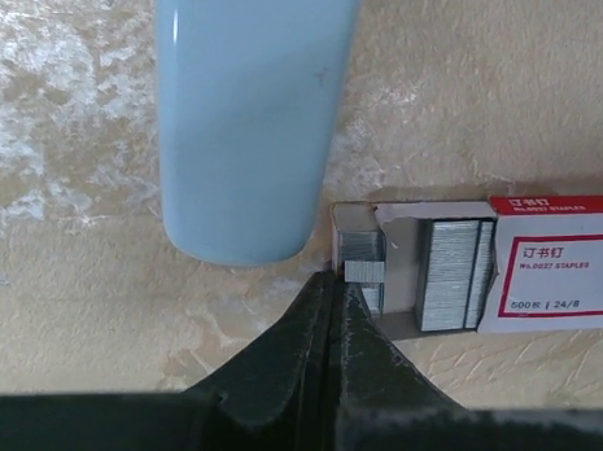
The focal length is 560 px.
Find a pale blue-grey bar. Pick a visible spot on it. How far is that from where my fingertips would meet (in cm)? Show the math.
Where the fingertips would meet: pixel (335, 285), depth: about 14.8 cm
Pale blue-grey bar: pixel (254, 58), depth: about 7.8 cm
Ahead = object depth - fingertip depth = 7.8 - 14.8 = -7.0 cm
Right of the fingertips: about -0.8 cm
Down from the fingertips: about -4.3 cm
Straight-line distance = sqrt(ahead^2 + right^2 + down^2) = sqrt((-7.0)^2 + (-0.8)^2 + (-4.3)^2) = 8.3 cm
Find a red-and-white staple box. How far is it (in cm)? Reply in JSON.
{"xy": [598, 267], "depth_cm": 14.8}
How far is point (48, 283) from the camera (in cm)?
14.2
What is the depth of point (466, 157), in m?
0.141
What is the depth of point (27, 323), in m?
0.146
